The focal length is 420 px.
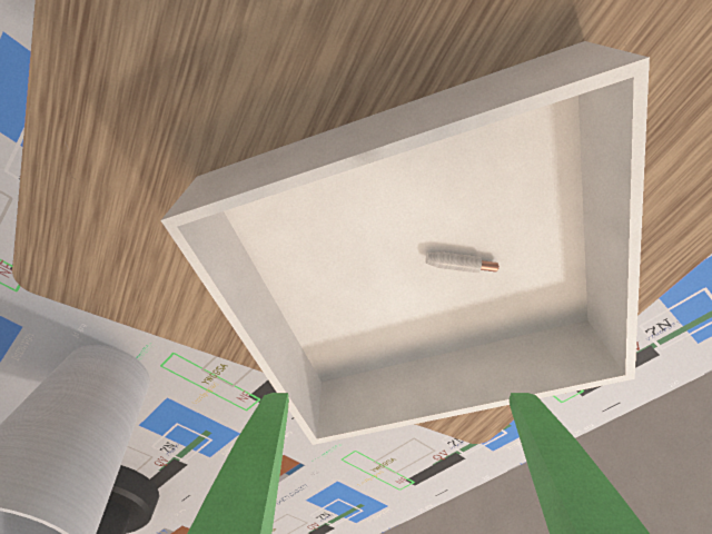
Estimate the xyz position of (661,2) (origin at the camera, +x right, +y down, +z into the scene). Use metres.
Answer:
(0.124, -0.107, 0.170)

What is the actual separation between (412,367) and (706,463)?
466 millimetres

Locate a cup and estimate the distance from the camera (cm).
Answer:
(69, 443), 21.9 cm

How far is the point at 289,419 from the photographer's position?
323mm

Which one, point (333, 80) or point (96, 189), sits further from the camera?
point (96, 189)

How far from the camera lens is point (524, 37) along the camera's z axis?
0.580ft

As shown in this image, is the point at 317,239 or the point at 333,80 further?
the point at 317,239

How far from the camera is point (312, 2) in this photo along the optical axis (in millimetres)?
170

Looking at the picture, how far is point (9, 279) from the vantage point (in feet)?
0.815

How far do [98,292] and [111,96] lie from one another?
0.121 metres

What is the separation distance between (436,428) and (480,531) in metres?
0.453

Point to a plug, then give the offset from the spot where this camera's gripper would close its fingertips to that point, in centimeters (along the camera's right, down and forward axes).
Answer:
(460, 263), offset (4.2, -4.4, 9.1)

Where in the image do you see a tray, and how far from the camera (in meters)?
(374, 228), 0.225 meters

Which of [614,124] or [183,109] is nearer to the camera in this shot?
[614,124]

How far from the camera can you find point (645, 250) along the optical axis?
236 mm

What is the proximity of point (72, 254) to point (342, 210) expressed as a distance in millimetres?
156

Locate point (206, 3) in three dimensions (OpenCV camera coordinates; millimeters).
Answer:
(-61, -107, 170)

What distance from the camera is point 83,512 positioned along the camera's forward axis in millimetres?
209

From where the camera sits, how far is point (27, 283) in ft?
0.818

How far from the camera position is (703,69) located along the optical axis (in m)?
0.184
